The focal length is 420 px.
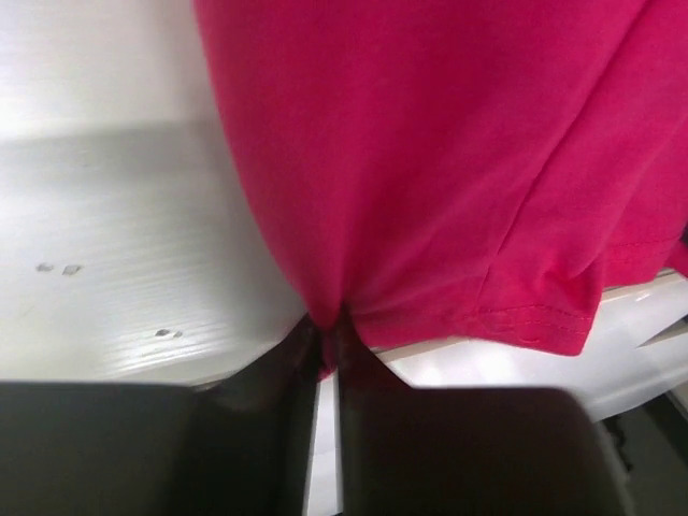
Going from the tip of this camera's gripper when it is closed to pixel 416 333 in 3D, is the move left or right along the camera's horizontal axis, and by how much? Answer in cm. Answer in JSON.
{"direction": "right", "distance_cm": 3.3}

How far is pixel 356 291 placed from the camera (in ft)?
0.414

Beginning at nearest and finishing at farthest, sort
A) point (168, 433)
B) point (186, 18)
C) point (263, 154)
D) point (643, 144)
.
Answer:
point (168, 433), point (186, 18), point (263, 154), point (643, 144)

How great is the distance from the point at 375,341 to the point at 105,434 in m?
0.126

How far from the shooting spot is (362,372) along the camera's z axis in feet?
0.280

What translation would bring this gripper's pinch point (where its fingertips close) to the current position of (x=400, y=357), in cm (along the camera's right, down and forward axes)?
(3.0, 2.4, 2.5)

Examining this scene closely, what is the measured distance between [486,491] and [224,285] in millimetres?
97

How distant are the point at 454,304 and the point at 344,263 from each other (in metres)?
0.054

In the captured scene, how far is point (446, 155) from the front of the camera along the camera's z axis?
0.329ft

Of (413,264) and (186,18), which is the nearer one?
(186,18)

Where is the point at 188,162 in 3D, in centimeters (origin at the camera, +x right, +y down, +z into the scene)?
(-3.0, -1.9, 8.2)

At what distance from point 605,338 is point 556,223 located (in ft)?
0.567

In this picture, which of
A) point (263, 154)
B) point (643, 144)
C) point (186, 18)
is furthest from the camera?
point (643, 144)

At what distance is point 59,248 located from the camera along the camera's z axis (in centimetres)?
8.8

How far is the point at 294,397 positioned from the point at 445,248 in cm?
7.1

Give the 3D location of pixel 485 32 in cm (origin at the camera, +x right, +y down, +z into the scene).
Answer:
(2.8, -4.5, 8.1)

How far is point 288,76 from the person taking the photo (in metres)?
0.076

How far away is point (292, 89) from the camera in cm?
7.7

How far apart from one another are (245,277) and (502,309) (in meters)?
0.097

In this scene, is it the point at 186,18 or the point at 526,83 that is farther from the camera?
the point at 526,83

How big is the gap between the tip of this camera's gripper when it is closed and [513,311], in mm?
71

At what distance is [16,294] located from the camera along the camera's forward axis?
9.3 centimetres

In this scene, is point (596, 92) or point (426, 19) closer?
point (426, 19)

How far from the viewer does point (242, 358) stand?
0.151 m

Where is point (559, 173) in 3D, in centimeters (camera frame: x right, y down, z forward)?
(6.2, -2.5, 11.8)

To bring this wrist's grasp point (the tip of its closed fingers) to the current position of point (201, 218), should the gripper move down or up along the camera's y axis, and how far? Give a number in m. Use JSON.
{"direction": "up", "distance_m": 0.026}

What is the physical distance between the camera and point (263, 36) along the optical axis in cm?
6.9
